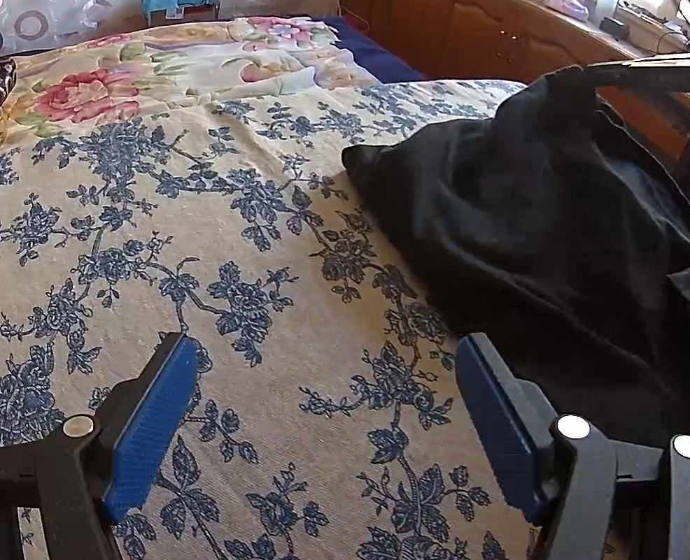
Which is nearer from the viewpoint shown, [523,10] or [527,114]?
[527,114]

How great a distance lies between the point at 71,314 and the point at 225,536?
11.7 centimetres

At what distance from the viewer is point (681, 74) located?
7.82 inches

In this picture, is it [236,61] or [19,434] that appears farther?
[236,61]

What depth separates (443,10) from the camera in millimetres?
1455

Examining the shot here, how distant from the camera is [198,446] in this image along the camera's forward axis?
145 millimetres

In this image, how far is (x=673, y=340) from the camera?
188 mm

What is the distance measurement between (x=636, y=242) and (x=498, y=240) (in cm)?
10.4

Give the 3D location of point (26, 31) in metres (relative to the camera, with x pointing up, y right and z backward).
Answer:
(1.010, -1.346, -1.223)

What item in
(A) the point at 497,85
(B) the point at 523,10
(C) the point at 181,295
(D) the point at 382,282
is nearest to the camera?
(C) the point at 181,295

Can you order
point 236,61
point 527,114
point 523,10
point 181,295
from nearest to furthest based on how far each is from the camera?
point 181,295 → point 527,114 → point 236,61 → point 523,10

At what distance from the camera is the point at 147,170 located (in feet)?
0.777

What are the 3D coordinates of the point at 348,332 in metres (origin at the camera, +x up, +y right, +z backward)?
(-0.023, 0.001, -0.190)

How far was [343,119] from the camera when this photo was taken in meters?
0.309

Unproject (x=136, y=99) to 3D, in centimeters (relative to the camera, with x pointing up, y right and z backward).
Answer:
(38.6, -45.8, -80.7)

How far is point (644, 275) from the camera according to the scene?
215 mm

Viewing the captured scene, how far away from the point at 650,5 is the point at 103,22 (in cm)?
229.6

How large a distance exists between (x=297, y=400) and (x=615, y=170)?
10.05 inches

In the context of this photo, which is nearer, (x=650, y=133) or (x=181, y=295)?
(x=181, y=295)

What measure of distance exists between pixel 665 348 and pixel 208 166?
0.935ft

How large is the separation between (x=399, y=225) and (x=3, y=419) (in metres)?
0.210

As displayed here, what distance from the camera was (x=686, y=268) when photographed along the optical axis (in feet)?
0.736

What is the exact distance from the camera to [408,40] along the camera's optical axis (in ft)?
5.529
